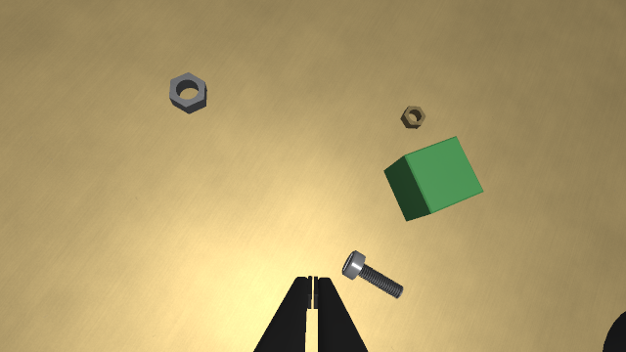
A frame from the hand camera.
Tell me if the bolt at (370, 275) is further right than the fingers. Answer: yep
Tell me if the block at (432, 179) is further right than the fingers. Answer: yep
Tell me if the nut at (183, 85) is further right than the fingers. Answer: nope
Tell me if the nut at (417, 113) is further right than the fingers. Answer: yep
